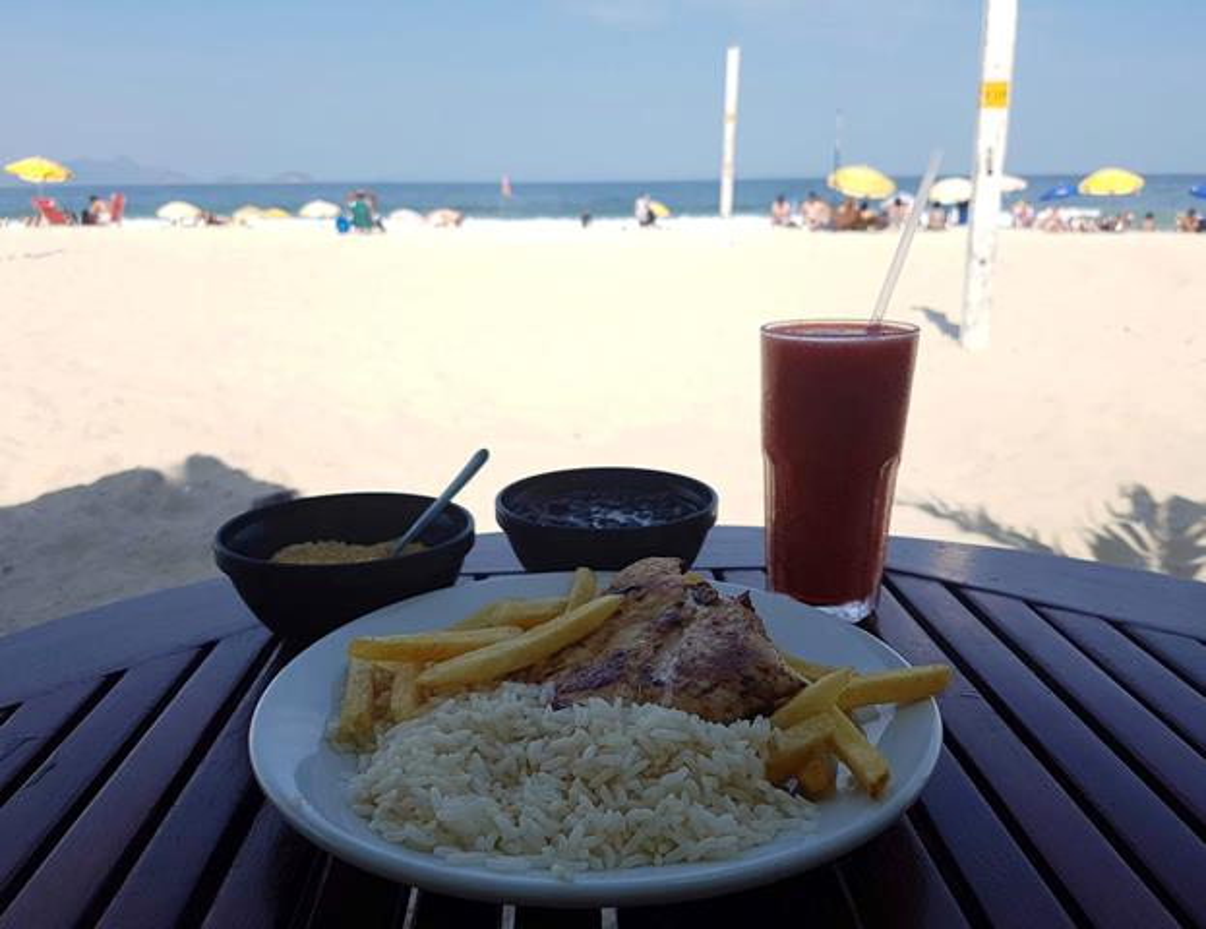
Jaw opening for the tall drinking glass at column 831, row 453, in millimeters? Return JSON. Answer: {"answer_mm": 66}
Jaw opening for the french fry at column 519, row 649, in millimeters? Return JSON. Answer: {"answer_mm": 12}
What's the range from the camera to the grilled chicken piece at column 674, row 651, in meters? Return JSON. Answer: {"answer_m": 0.585}
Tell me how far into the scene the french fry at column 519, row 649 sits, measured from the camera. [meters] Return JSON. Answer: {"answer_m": 0.604}
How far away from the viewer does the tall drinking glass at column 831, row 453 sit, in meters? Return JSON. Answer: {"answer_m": 0.770}
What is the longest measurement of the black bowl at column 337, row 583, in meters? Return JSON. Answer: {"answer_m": 0.113}
